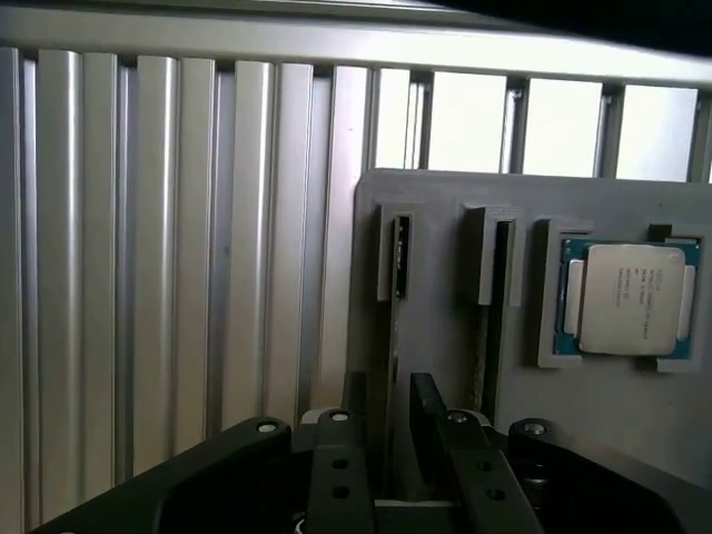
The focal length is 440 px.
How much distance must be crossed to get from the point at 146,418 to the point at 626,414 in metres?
0.207

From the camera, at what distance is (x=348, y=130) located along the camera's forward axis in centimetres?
18.2

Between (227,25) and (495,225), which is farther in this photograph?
(227,25)

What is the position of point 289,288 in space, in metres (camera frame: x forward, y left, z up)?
(0.187, 0.028, -0.007)

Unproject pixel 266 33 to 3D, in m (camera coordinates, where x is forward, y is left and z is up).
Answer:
(0.179, 0.037, 0.098)

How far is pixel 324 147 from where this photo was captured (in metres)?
0.185

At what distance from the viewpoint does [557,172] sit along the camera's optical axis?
182mm

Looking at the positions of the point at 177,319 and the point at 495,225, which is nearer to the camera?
the point at 495,225

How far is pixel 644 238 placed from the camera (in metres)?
0.178

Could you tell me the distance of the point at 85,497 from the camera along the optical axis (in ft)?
0.637

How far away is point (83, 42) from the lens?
0.180 m

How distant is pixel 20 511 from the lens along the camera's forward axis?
194 mm

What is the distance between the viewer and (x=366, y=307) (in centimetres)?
18.4

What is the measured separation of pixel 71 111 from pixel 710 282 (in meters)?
0.267

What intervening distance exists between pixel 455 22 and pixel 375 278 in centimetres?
11.1

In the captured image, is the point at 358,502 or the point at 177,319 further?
the point at 177,319

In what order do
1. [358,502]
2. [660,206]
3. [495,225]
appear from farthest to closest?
[660,206] → [495,225] → [358,502]

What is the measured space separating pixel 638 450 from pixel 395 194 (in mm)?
150

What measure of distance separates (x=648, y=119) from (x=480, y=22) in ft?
0.266

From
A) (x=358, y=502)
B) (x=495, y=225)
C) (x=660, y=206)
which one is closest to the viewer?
(x=358, y=502)

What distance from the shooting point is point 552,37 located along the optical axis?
179 millimetres

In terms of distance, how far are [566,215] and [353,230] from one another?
0.087 m

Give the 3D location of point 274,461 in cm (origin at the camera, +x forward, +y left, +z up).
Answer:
(9.8, 1.8, -4.3)
